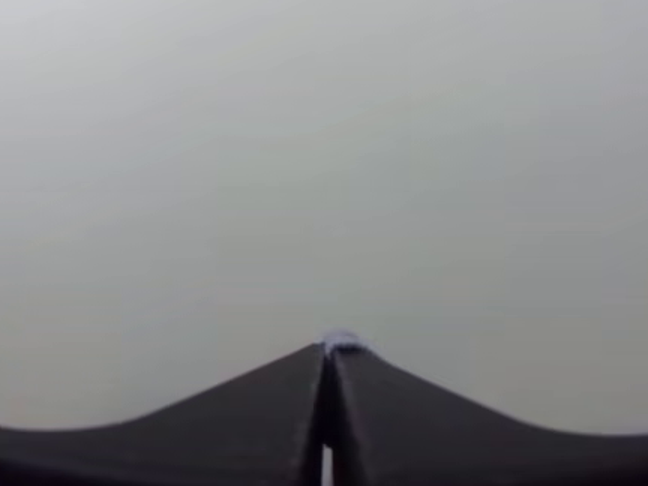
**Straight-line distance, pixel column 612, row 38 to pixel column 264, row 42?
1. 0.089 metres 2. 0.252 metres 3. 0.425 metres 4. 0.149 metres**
2. 0.252 metres

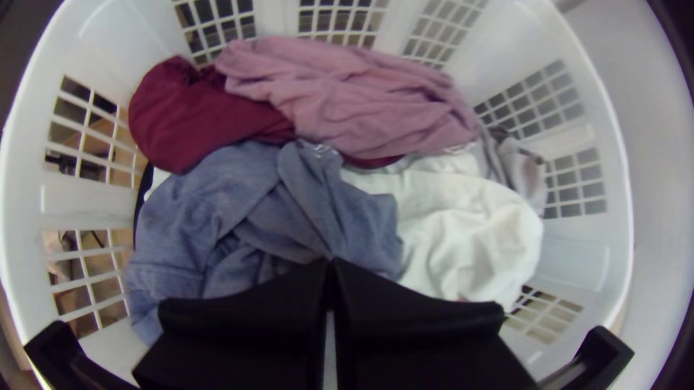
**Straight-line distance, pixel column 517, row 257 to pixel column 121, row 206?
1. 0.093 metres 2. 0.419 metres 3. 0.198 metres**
2. 0.419 metres

